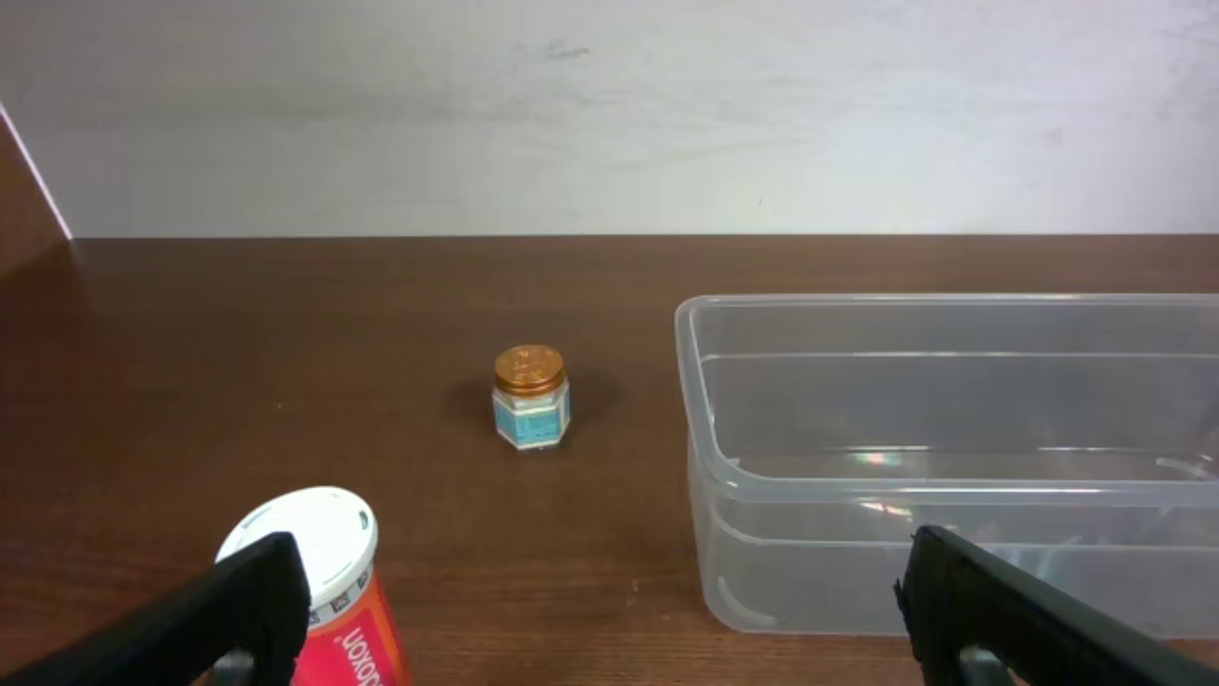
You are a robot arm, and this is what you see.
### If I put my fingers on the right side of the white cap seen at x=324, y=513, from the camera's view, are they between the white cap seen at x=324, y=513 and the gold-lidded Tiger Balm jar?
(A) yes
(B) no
A

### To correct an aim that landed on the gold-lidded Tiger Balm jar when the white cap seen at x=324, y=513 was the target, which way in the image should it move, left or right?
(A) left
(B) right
A

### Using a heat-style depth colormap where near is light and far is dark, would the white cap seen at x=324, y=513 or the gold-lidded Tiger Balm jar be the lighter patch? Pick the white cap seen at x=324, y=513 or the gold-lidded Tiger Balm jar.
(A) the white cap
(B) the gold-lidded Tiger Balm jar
A

